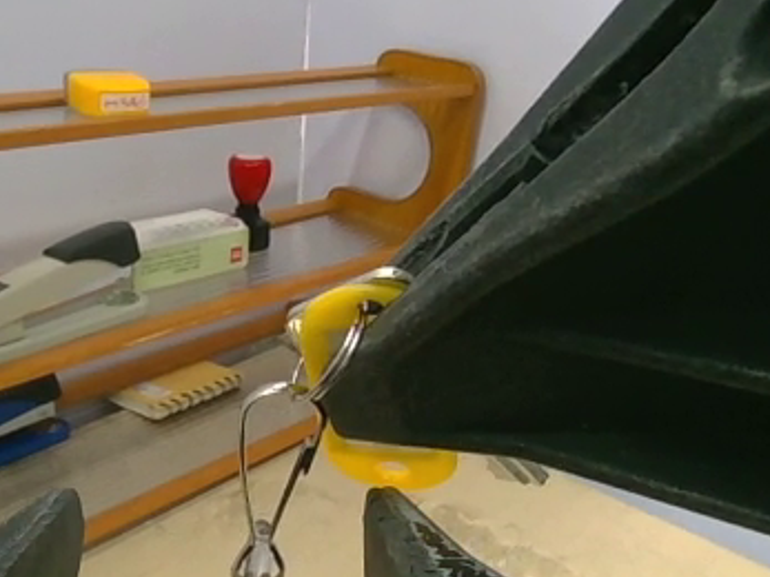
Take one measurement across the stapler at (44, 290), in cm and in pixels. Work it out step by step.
Actual size ≈ 5.3 cm
Edges: (34, 260), (62, 342)
Size in pixels = √((62 - 34)² + (342 - 260)²) = 87 px
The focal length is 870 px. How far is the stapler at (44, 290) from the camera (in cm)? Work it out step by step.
Depth = focal length · actual size / size in pixels = 870 · 5.3 / 87 = 53.0 cm
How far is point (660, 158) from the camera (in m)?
0.072
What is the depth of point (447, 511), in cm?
64.9
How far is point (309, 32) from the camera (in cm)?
83.4
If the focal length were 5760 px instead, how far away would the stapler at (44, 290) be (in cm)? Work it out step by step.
Depth = focal length · actual size / size in pixels = 5760 · 5.3 / 87 = 350.9 cm
